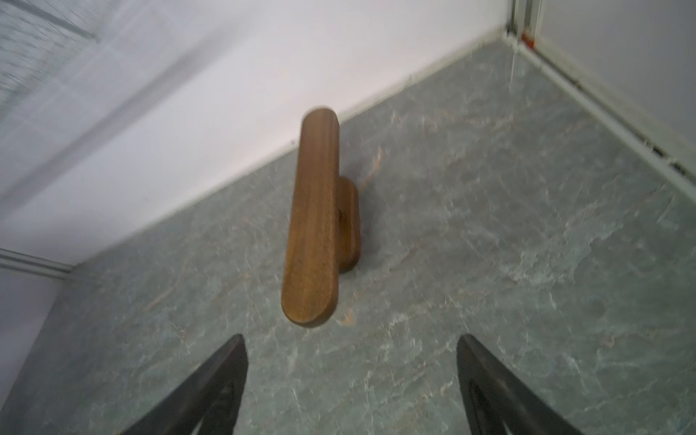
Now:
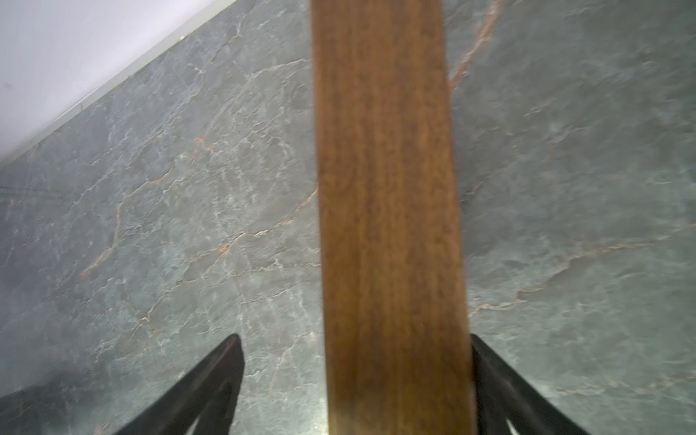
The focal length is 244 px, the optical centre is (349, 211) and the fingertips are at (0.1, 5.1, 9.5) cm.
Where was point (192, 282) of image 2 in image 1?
[222, 298]
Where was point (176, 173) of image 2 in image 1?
[228, 237]
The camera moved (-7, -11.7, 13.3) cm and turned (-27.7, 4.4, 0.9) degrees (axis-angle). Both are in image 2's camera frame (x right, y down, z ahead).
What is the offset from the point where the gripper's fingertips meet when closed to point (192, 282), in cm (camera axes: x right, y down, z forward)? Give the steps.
Match in image 1: (222, 298)
Lens distortion: small
Corrected for the turn = (222, 298) rotated by (27.7, -4.4, -0.9) degrees = (205, 179)
Disparity in y = 179 - 282 = -103 px
Pixels from centre = 179 - 211 = -32 px
Depth = (focal length * move down - pixels from centre * move ahead) / disparity = (244 * (-11.7) - (-32) * 13.3) / (-103) = (-2854.8 - (-425.6)) / (-103) = -2429.2 / (-103) = 23.6 cm
Right of the camera: about -15.3 cm
Down from the camera: about 6.4 cm
From the fingertips = (right, down, depth) - fingertips = (-15.3, 6.4, 23.6) - (0.1, 5.1, 9.5) = (-15.4, 1.3, 14.1) cm
Between the fingers? no
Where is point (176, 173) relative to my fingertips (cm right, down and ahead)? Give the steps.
Match in image 1: (228, 237)
Lens distortion: small, but non-square pixels can throw off triangulation
Depth: about 24.2 cm
Right of the camera: about -17.2 cm
Down from the camera: about -3.6 cm
From the fingertips = (right, down, depth) - fingertips = (-17.2, -3.6, 24.2) - (0.1, 5.1, 9.5) = (-17.3, -8.7, 14.7) cm
Between the fingers? no
